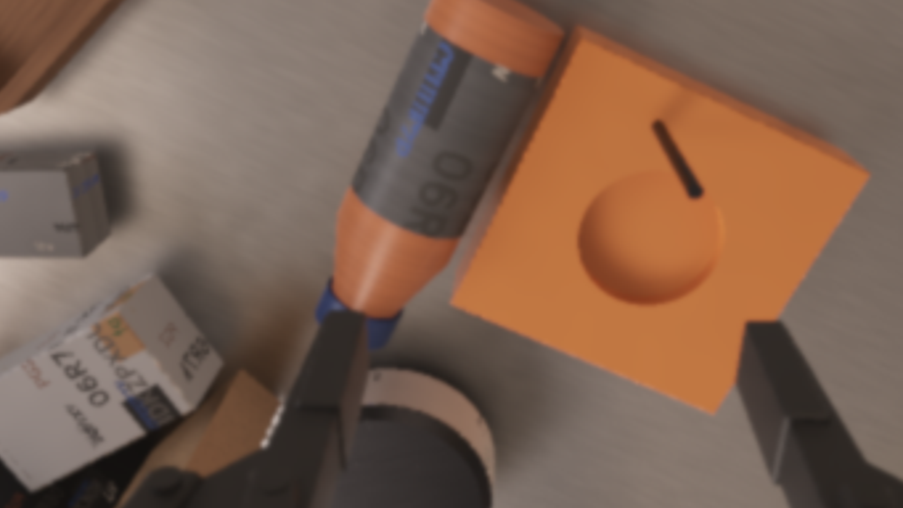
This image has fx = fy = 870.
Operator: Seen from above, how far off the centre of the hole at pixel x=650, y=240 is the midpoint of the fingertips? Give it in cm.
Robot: 5.2
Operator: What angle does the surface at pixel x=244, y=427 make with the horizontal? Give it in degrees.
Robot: 90
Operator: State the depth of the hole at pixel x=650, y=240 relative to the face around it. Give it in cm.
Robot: 0.7
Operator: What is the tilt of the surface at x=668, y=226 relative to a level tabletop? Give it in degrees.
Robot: 0
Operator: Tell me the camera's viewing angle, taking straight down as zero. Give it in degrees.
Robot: 24
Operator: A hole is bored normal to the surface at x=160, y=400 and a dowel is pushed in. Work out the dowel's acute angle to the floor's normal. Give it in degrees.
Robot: 0
